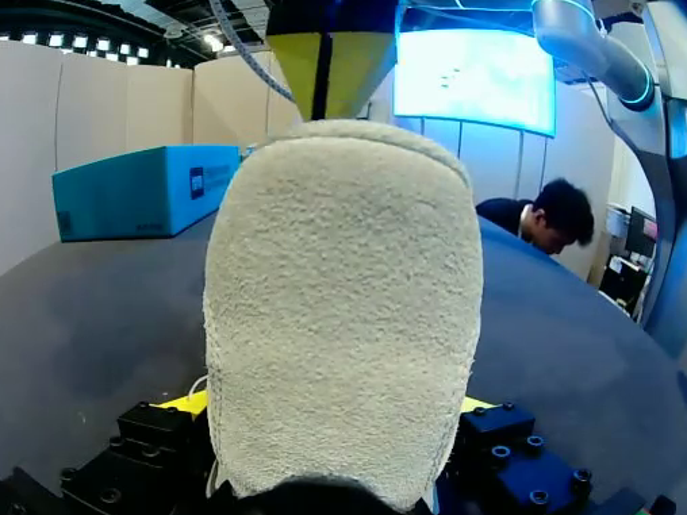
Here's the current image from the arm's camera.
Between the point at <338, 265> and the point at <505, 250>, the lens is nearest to the point at <338, 265>.
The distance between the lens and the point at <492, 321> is 22 centimeters.
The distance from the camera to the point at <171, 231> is 38 centimeters.
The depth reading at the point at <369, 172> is 5 centimeters.
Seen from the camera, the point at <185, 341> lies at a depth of 17 centimeters.
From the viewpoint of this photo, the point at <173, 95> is 207 centimeters away.
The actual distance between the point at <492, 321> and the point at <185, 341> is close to 24 centimeters.
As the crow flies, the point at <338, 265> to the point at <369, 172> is 2 centimeters.
